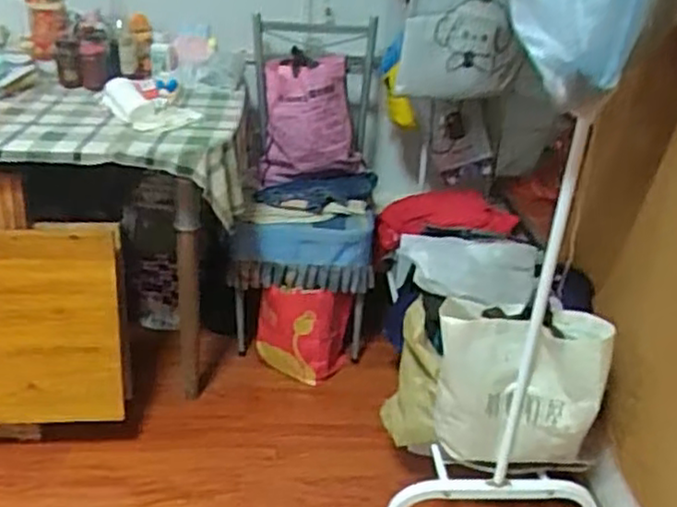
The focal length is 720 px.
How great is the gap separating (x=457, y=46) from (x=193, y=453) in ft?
3.413

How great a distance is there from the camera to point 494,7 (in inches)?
57.58

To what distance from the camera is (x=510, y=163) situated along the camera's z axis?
198.1 centimetres

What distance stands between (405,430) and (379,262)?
51.9 cm

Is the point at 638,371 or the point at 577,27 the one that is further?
the point at 638,371

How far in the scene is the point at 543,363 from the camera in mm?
1182

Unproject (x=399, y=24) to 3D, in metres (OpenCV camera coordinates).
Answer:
(0.147, -0.550, 1.729)

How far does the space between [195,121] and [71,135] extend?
0.229 meters

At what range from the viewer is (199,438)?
1.610 m

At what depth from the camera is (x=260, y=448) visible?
1.597 m

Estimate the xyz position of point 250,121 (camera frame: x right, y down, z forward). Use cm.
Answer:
(-22.3, -33.5, 182.2)

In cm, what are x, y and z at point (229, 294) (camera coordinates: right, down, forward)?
(-27.2, 10.2, 179.7)

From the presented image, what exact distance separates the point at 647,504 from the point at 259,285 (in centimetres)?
95.3

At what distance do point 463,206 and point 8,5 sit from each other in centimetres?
117.2

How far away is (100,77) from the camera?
1633 millimetres

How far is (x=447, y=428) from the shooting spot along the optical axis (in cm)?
129.0

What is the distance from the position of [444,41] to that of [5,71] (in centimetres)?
93.9

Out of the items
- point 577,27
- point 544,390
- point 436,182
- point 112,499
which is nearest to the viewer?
point 577,27

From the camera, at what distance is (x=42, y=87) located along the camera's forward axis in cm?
151.7

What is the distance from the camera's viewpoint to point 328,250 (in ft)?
5.489

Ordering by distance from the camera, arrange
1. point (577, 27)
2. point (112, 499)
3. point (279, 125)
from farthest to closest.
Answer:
1. point (279, 125)
2. point (112, 499)
3. point (577, 27)

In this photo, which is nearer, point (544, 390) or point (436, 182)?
point (544, 390)
